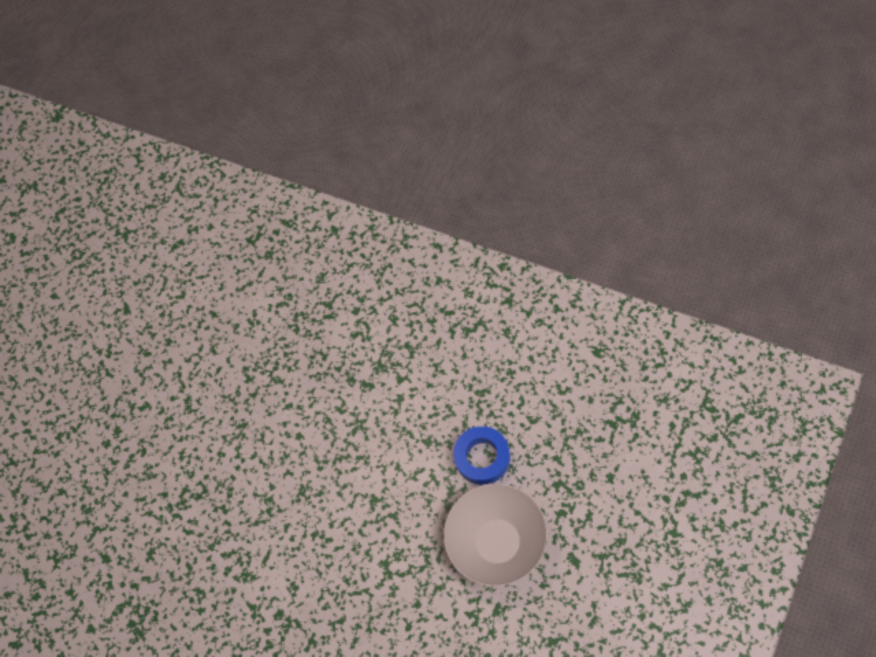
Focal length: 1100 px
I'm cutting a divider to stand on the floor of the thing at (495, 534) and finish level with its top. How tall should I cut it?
1.2 inches
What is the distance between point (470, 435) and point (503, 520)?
3.6 inches
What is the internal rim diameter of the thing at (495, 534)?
3.9 inches
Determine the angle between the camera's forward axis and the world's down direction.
25 degrees
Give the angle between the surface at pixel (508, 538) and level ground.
0 degrees
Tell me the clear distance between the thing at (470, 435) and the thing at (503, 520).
0.6 inches
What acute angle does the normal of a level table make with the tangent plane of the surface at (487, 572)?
42 degrees
